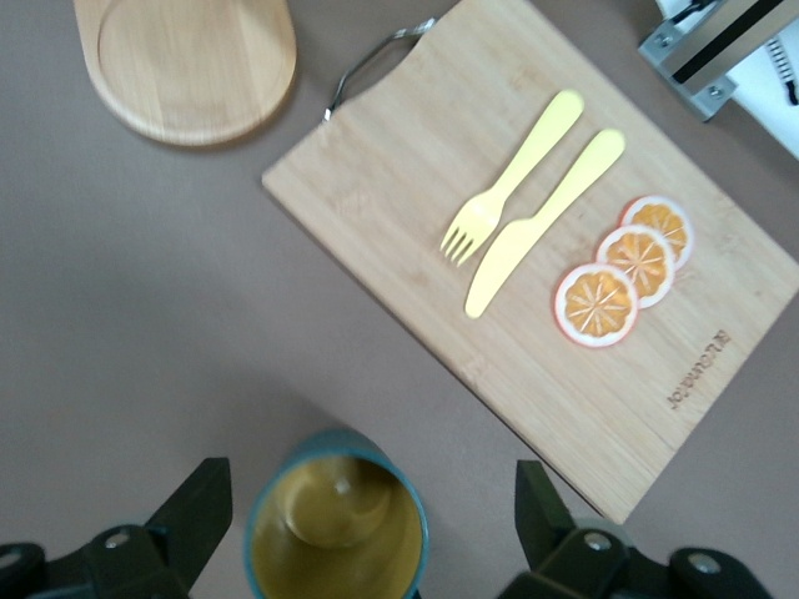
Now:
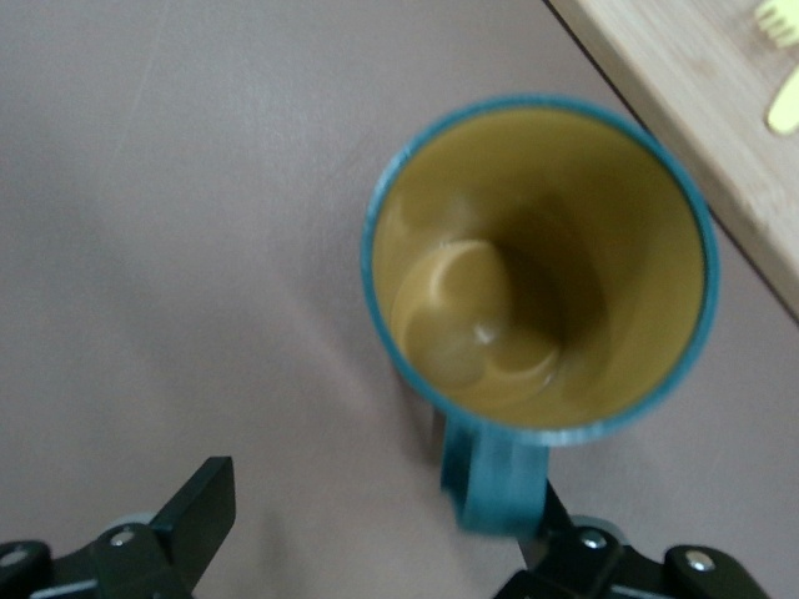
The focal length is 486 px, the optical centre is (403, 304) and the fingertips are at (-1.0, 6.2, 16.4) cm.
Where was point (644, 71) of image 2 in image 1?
[382, 292]
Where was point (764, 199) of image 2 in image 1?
[471, 365]
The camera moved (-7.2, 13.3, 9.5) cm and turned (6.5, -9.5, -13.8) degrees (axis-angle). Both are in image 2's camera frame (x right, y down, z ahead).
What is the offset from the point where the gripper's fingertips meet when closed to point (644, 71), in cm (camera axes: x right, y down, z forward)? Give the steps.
Match in image 1: (382, 292)
Lens distortion: small
Without the rotation = (382, 292) rotated by (-6.5, 9.5, 13.8) degrees = (459, 352)
Parallax in y = 352 − 71 = 281 px
Pixels from centre = 352 − 304 = 48 px
Depth = (focal length × move down − pixels from centre × move ahead) / parallax = (486 × 13.3 − 48 × 9.5) / 281 = (6463.8 − 456) / 281 = 6007.8 / 281 = 21.4 cm
Right of the camera ≈ 10.8 cm
Down from the camera ≈ -10.4 cm
Offset = (right, down, depth) − fingertips = (10.8, -10.4, 21.4) − (-1.0, 6.2, 16.4) = (11.8, -16.6, 5.0) cm
Would the fingertips close on that exact spot? no
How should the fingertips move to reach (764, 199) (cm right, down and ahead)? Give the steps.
Match in image 1: (471, 365)
Lens distortion: small
Without the rotation = (471, 365) rotated by (-6.5, 9.5, 13.8) degrees = (533, 450)
Parallax in y = 450 − 199 = 251 px
Pixels from centre = 450 − 304 = 146 px
Depth = (focal length × move down − pixels from centre × move ahead) / parallax = (486 × 13.3 − 146 × 9.5) / 251 = (6463.8 − 1387) / 251 = 5076.8 / 251 = 20.2 cm
Right of the camera ≈ 15.2 cm
Down from the camera ≈ -4.5 cm
Offset = (right, down, depth) − fingertips = (15.2, -4.5, 20.2) − (-1.0, 6.2, 16.4) = (16.2, -10.7, 3.8) cm
Would the fingertips close on that exact spot? no
